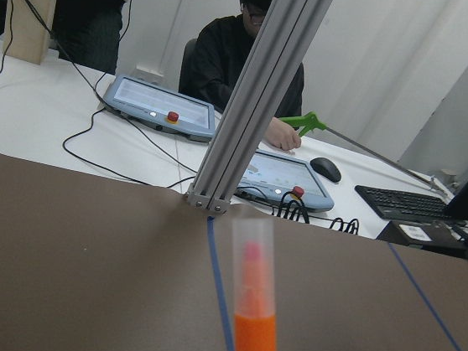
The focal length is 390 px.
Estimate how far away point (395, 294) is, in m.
0.650
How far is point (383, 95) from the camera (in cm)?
249.8
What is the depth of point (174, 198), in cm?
61.3
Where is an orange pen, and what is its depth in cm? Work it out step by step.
Position in the image: (255, 331)
Edges: (235, 304), (274, 304)
Apparent size = 274 - 235 = 39 px
Physical size ≈ 1.4 cm
Distance = focal length × physical size / apparent size = 390 × 1.4 / 39 = 14.0 cm
